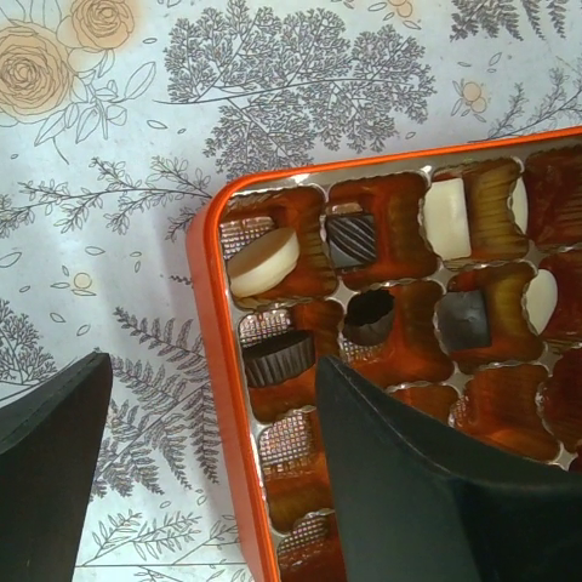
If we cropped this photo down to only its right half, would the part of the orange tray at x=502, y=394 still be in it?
yes
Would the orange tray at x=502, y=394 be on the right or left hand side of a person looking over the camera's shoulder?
right
